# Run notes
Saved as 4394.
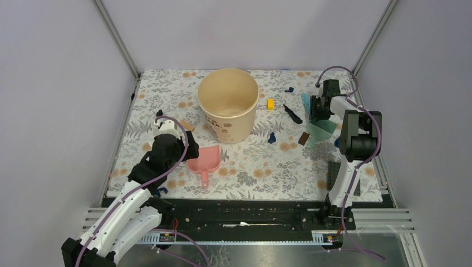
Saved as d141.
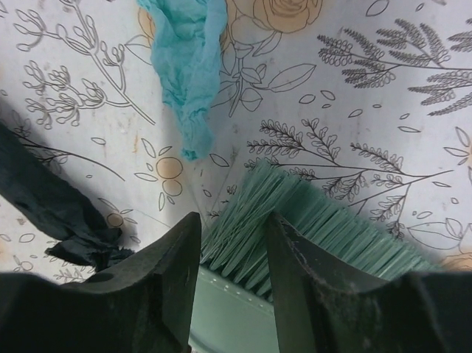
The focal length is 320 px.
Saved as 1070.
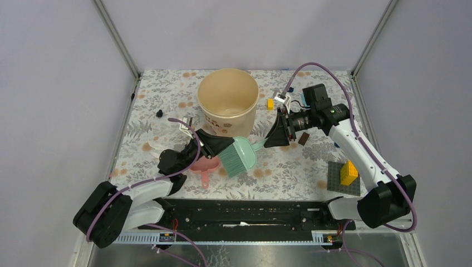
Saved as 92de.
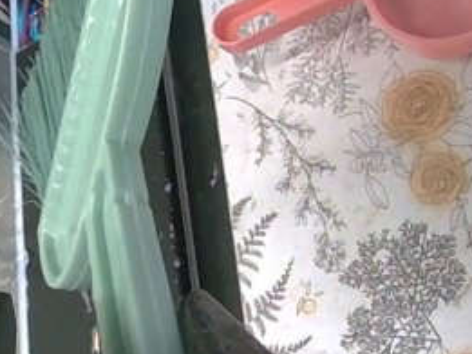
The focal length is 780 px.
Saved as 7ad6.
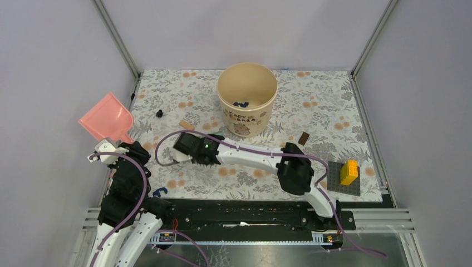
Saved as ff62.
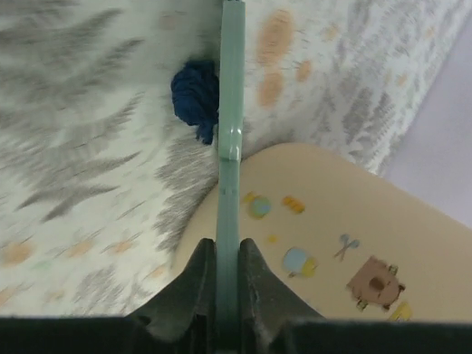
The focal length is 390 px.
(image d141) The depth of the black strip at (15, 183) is 0.139 m.
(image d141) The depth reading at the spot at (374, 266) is 0.147 m.
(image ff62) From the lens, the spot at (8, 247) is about 0.223 m away.
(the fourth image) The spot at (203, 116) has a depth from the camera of 0.490 m.
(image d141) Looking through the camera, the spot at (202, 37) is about 0.122 m away.
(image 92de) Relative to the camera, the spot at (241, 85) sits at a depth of 0.482 m.
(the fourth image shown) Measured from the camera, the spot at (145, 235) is 0.148 m away.
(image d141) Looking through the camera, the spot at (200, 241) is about 0.149 m away.
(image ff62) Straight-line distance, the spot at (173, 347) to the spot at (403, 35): 0.450 m.
